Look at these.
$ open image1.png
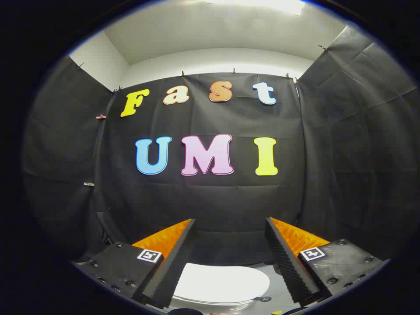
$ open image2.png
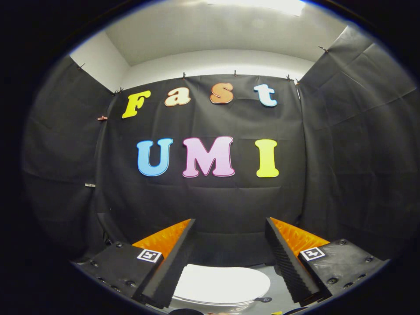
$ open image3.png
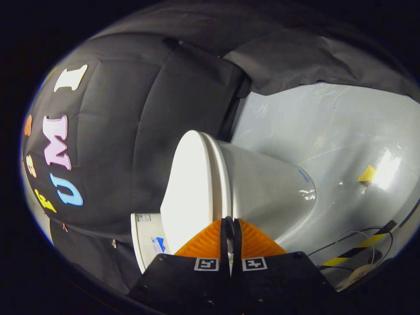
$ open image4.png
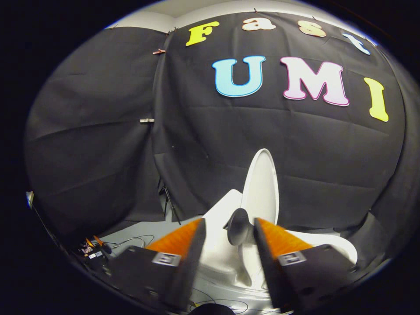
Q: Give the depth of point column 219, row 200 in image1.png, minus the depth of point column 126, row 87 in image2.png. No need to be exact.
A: -561 mm
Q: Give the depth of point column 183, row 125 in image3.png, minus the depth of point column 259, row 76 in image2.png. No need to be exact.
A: -497 mm
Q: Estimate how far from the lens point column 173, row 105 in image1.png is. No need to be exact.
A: 1175 mm
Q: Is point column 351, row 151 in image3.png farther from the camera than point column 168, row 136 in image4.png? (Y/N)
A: N
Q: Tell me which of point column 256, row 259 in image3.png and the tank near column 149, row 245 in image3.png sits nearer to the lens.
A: Point column 256, row 259 in image3.png
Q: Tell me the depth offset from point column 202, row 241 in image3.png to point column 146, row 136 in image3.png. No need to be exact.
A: 593 mm
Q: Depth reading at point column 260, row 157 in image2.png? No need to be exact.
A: 973 mm
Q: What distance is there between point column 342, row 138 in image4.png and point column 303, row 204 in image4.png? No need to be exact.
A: 522 mm
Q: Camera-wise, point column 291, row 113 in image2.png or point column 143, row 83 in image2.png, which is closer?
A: Point column 291, row 113 in image2.png
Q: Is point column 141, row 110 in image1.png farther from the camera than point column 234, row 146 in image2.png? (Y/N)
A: Y
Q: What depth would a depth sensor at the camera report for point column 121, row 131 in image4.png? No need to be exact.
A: 921 mm
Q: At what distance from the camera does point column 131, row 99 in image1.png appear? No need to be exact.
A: 1275 mm
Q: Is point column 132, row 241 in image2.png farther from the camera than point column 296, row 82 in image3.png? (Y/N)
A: Y
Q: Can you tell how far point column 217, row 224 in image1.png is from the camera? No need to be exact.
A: 894 mm
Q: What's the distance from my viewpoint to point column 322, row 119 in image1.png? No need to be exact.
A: 791 mm
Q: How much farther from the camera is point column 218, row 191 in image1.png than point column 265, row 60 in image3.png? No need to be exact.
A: 471 mm
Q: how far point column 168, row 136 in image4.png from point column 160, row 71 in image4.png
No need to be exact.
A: 663 mm
